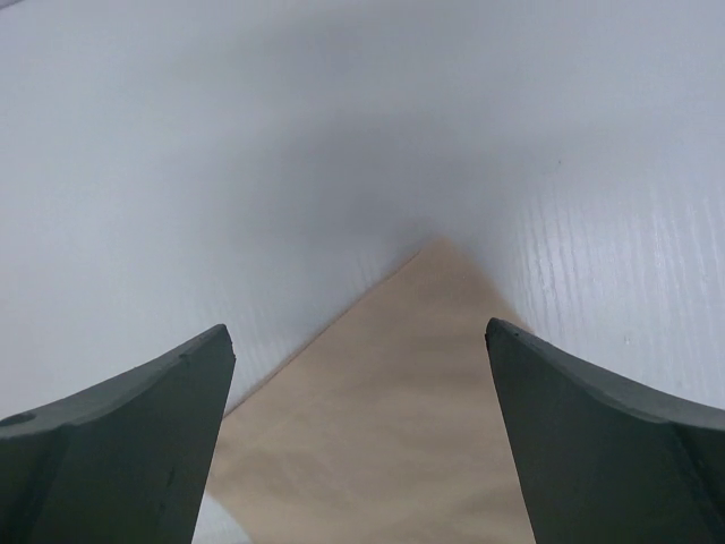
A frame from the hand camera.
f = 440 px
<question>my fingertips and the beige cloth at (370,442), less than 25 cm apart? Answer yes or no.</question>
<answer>Yes.</answer>
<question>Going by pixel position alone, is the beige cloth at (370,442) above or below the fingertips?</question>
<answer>Below.</answer>
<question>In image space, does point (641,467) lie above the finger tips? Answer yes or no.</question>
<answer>No.</answer>
